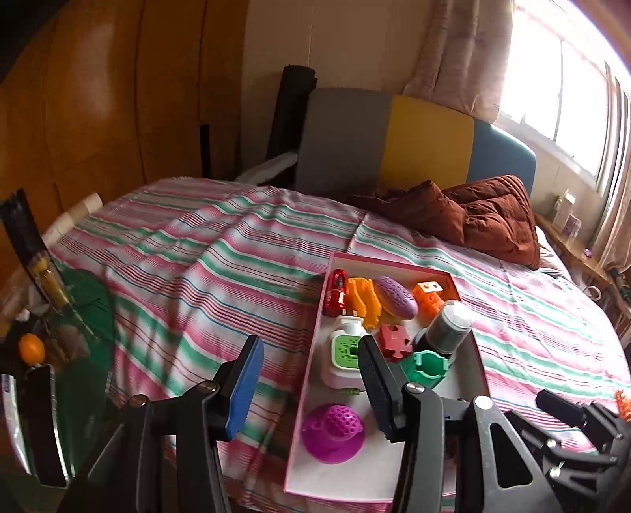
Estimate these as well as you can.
the striped bed cover near (189,268) distance to camera: 313 millimetres
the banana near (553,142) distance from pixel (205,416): can't see any banana
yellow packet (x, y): not found
